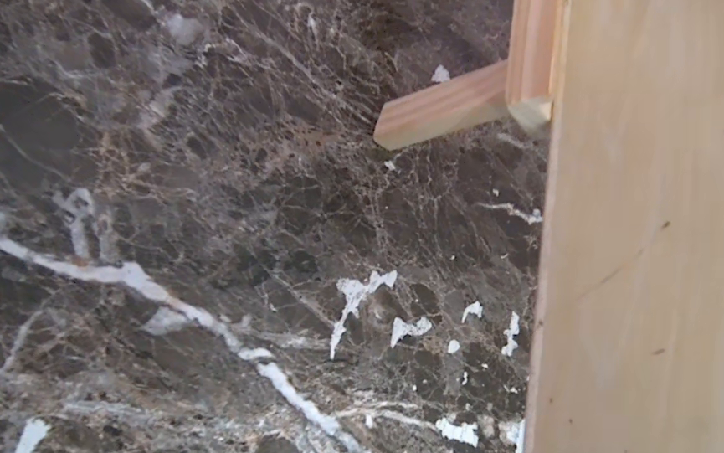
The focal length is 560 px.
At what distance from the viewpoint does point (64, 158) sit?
19.2 cm

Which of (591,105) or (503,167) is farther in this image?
(503,167)

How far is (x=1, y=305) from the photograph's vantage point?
17.7 cm

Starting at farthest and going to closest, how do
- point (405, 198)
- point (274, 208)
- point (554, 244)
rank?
point (405, 198), point (274, 208), point (554, 244)

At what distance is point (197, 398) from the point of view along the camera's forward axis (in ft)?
0.635

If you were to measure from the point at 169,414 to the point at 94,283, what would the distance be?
46mm

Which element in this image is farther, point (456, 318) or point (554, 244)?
point (456, 318)

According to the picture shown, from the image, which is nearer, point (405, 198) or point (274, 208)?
point (274, 208)

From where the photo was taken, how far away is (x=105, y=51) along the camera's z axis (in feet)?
0.671

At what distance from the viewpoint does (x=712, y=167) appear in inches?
5.25

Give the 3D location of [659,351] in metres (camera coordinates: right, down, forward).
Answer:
(0.073, 0.029, 0.128)

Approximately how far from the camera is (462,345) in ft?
0.799

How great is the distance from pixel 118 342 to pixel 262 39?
0.382 feet

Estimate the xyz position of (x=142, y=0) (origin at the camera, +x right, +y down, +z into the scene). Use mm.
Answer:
(-73, -70, 213)

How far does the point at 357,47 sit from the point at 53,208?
0.129 meters

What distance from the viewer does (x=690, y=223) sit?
13.3cm

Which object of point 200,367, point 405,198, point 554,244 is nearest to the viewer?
point 554,244

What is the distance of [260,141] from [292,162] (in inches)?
0.53

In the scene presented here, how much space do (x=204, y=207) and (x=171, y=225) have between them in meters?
0.013

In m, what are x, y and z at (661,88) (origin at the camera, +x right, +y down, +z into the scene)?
(0.081, -0.034, 0.148)

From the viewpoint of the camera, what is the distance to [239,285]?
20.7 cm

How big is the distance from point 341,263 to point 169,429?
0.273 feet

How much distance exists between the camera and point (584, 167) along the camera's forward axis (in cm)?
15.5
